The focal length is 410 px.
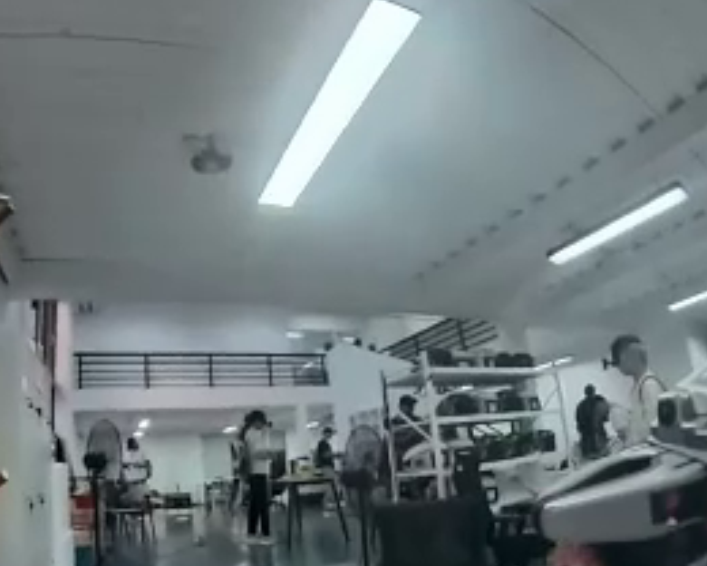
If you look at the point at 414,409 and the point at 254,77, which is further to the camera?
the point at 414,409

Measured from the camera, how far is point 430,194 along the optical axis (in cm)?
307.9

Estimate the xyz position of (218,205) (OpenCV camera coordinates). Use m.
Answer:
(-0.864, -0.543, 2.686)

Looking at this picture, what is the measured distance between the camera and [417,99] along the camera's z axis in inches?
87.92

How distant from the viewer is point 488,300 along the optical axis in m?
4.71

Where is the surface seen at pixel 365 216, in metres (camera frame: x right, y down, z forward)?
(0.095, -0.491, 3.178)

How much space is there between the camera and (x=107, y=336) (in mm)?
3556

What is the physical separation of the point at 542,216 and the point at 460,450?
199.5 cm

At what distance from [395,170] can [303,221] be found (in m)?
0.76

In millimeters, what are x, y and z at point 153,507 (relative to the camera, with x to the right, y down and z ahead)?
(-1817, 2102, 3147)

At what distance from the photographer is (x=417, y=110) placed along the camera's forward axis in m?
2.31

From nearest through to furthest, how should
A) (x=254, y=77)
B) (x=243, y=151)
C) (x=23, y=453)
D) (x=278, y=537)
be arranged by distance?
(x=23, y=453) → (x=254, y=77) → (x=243, y=151) → (x=278, y=537)

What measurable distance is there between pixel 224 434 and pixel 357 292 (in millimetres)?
1948

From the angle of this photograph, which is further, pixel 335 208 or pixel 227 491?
pixel 227 491

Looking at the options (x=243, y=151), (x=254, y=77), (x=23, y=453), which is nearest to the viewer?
(x=23, y=453)

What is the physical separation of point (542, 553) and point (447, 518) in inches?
77.77

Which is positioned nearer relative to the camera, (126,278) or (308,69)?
(308,69)

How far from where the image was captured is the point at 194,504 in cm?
329.4

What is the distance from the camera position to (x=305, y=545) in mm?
3504

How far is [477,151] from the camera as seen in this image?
2.70 m

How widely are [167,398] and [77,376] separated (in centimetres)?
97.4

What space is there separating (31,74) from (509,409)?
14.799ft

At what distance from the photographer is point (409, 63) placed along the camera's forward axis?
201.0 centimetres
